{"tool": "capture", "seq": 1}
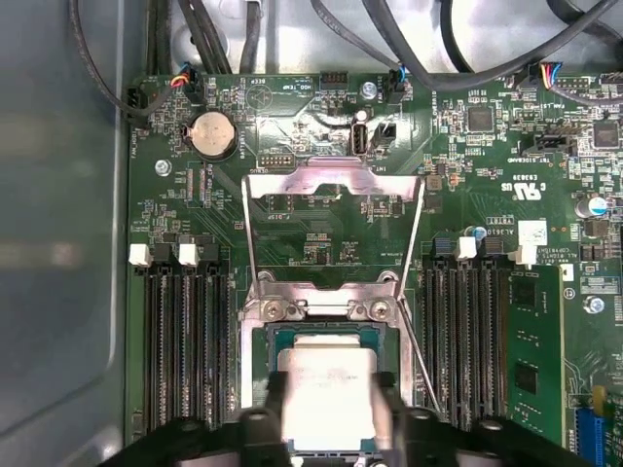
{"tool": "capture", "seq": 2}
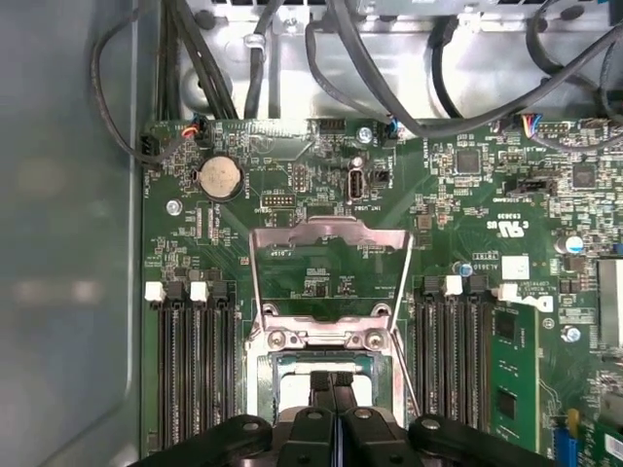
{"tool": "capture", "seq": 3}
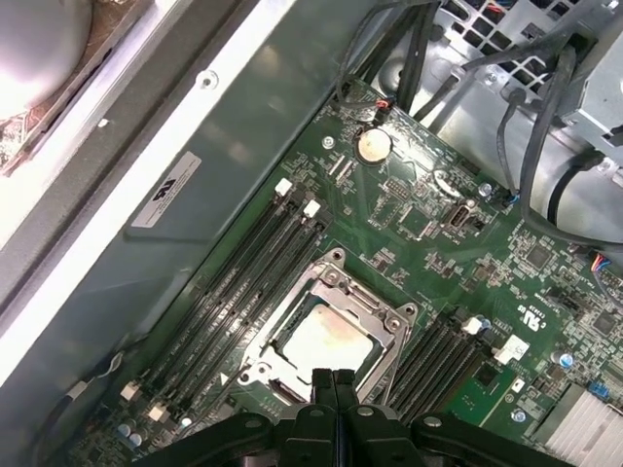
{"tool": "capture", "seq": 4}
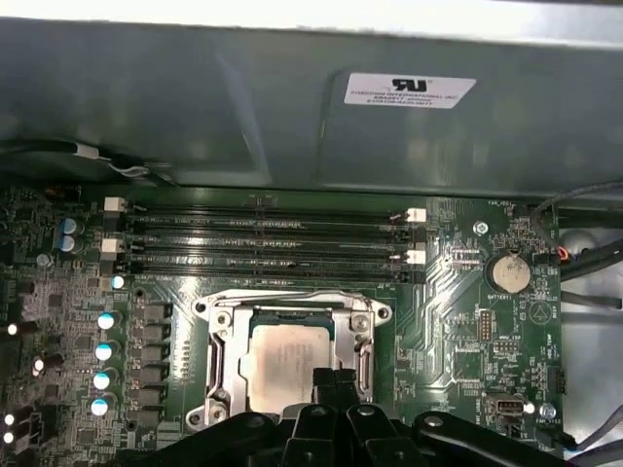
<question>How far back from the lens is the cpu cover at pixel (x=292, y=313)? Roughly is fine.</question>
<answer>20 centimetres.</answer>
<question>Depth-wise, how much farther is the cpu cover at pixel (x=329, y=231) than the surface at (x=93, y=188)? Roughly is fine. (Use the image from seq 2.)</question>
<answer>4 centimetres.</answer>
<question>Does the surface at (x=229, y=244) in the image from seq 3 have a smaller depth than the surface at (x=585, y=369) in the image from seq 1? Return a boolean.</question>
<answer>False</answer>
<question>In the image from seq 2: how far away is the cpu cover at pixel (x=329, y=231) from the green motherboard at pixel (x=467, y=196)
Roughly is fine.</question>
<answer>7 centimetres.</answer>
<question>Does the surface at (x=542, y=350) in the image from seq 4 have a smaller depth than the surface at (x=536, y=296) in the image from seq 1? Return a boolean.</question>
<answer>False</answer>
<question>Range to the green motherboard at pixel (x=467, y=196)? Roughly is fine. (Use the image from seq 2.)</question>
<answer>19 centimetres.</answer>
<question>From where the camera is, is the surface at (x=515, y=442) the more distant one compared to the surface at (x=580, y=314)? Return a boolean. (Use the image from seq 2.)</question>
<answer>False</answer>
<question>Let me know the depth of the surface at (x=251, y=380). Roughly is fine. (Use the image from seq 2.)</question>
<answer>19 centimetres.</answer>
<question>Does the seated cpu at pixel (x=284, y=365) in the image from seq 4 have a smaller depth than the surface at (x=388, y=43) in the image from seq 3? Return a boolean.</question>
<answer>True</answer>
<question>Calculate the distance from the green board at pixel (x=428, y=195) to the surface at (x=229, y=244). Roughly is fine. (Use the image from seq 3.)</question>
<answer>13 centimetres.</answer>
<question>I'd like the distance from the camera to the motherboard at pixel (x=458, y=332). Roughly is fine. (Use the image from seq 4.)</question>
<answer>20 centimetres.</answer>
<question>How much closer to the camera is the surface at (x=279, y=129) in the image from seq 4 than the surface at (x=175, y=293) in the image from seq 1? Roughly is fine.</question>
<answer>4 centimetres.</answer>
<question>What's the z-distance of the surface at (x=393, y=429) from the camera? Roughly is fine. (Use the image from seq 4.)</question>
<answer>10 centimetres.</answer>
